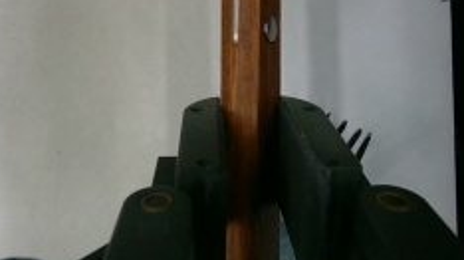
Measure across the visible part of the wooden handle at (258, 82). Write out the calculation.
True size ≈ 1.2 cm
Endpoints: (222, 83), (278, 82)
Apparent size = √((278 − 222)² + (83 − 82)²) = 56 px
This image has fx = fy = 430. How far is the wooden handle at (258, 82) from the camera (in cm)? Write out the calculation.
Depth = focal length × true size / apparent size = 430 × 1.2 / 56 = 9.2 cm
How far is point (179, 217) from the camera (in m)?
0.06
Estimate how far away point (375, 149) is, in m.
0.14
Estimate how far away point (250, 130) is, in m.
0.09
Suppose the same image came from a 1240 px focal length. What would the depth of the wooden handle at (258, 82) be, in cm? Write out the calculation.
Depth = focal length × true size / apparent size = 1240 × 1.2 / 56 = 26.6 cm
